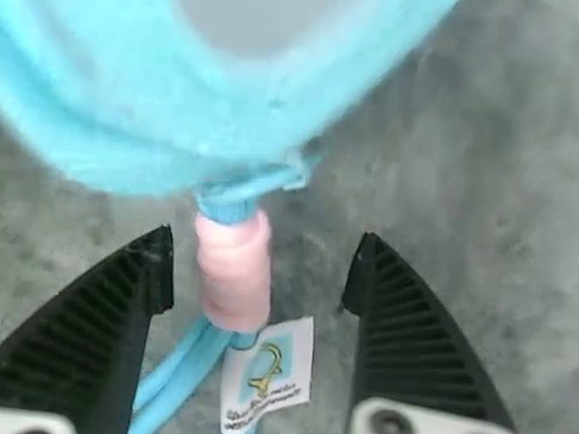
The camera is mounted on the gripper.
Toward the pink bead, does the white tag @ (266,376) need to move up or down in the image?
Up
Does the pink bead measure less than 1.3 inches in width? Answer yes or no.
Yes
